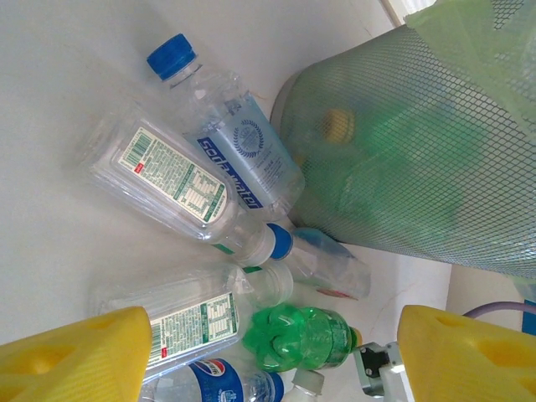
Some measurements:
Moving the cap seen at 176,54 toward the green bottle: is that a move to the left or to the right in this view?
right
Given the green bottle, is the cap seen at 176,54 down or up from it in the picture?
up
